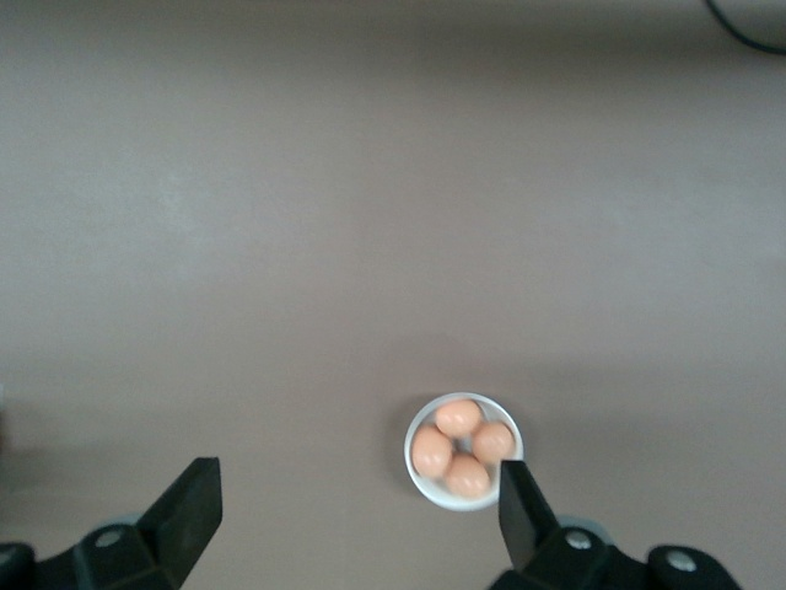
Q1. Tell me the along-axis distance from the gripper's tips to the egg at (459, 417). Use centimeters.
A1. 30.5 cm.

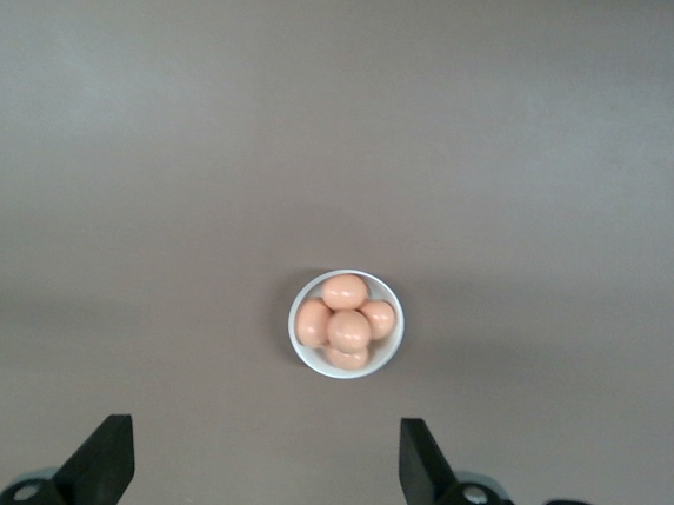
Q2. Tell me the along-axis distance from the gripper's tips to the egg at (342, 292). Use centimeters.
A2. 30.3 cm.

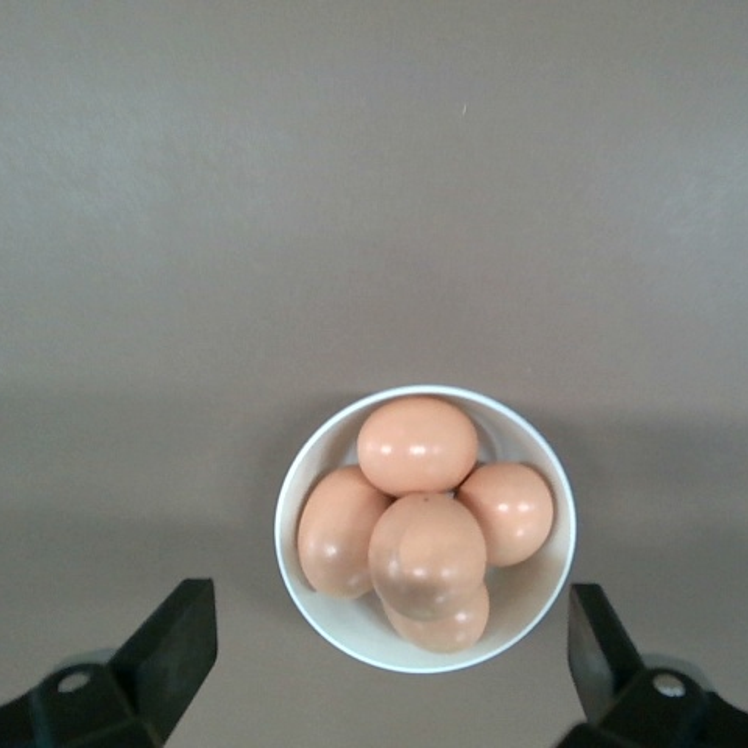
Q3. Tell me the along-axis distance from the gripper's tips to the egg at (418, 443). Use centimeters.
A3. 7.2 cm.

